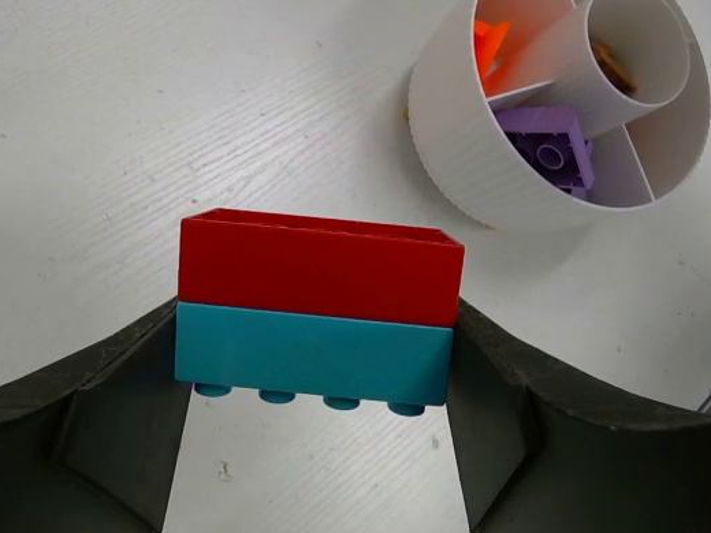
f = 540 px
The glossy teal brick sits twelve centimetres from the camera.
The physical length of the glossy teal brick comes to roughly six centimetres.
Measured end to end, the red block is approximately six centimetres.
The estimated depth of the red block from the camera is twelve centimetres.
